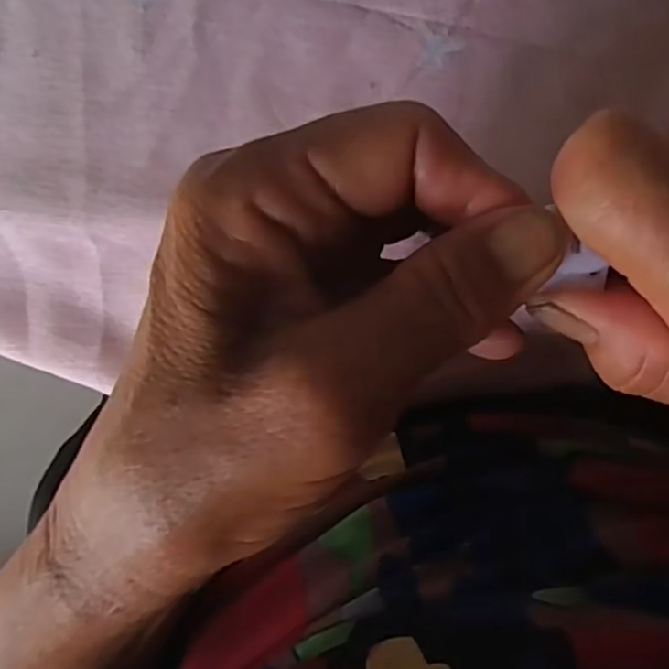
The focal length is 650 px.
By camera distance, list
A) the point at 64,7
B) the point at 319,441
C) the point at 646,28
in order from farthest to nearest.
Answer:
the point at 64,7 > the point at 646,28 > the point at 319,441

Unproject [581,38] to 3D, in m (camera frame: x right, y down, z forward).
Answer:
(0.082, -0.098, 0.202)

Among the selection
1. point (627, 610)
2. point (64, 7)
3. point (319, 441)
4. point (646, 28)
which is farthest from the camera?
point (64, 7)

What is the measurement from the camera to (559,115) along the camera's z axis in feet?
0.675

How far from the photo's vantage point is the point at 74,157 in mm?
225

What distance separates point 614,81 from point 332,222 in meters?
0.128

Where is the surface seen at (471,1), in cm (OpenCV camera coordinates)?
(4.6, -11.1, 20.6)

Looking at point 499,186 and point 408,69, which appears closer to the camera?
point 499,186

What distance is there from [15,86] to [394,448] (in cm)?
17.5

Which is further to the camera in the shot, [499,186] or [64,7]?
[64,7]

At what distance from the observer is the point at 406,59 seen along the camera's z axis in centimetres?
21.0

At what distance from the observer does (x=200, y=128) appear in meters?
0.219

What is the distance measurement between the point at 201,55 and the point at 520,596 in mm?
192

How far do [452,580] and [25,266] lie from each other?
0.182 meters

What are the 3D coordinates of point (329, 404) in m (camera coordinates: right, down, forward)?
(0.000, 0.012, 0.115)

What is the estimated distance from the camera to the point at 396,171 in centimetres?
13.4

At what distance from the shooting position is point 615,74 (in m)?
0.201

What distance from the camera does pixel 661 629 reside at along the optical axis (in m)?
0.154

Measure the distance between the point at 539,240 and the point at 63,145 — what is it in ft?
0.544

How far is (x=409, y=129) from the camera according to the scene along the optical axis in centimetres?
13.2

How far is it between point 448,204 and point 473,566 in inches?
4.36

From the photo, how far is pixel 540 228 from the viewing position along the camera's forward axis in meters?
0.130

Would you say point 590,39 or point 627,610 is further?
point 590,39
